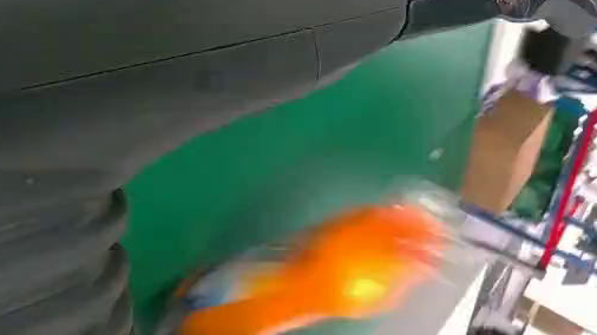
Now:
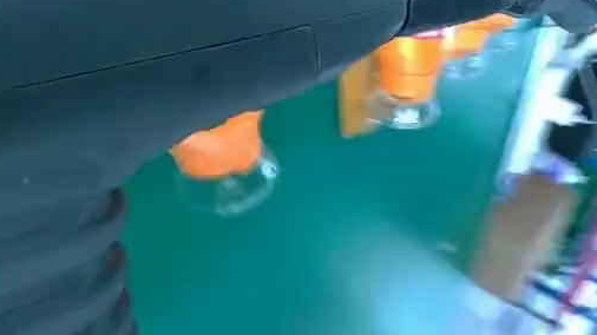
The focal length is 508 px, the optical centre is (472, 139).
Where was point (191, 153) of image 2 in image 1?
out of view
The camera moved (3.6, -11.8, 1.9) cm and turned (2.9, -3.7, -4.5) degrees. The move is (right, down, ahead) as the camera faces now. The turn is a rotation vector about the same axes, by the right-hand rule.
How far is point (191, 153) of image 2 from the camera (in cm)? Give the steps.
Match in image 1: out of view, so can't triangulate
Depth ≈ 27.5 cm
